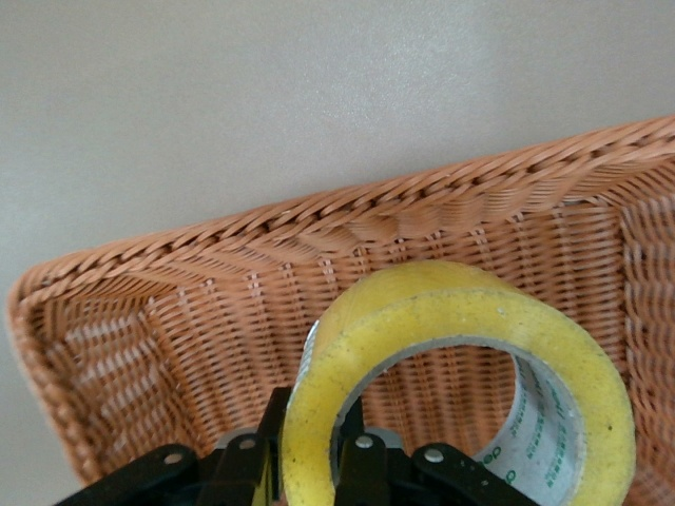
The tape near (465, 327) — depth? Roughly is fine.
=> In camera coordinates, the tape near (465, 327) has a depth of 5 inches.
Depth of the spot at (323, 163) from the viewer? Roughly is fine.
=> The spot at (323, 163) is at a depth of 9 inches.
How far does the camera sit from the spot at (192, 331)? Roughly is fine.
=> Relative to the camera, the spot at (192, 331) sits at a depth of 10 inches.
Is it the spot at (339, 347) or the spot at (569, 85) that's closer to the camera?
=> Between the spot at (339, 347) and the spot at (569, 85), the one more in the foreground is the spot at (339, 347).
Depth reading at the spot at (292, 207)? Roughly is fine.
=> The distance between the camera and the spot at (292, 207) comes out to 7 inches.
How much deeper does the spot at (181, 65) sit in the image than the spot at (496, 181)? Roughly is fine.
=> In this image, the spot at (181, 65) is behind the spot at (496, 181) by roughly 2 inches.
